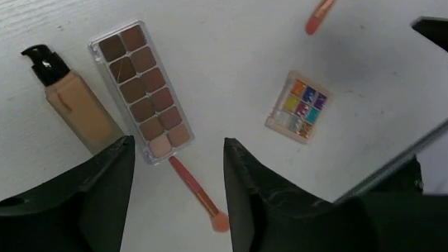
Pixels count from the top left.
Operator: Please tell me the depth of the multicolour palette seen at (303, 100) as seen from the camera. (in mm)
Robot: 382 mm
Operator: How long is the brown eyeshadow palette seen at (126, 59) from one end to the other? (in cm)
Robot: 13.1 cm
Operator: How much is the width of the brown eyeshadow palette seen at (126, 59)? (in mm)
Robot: 53 mm
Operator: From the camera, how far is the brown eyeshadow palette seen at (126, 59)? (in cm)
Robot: 28.8 cm
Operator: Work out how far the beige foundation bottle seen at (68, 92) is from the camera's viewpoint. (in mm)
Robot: 250 mm
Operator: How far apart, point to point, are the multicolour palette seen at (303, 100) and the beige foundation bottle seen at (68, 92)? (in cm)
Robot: 26.3 cm
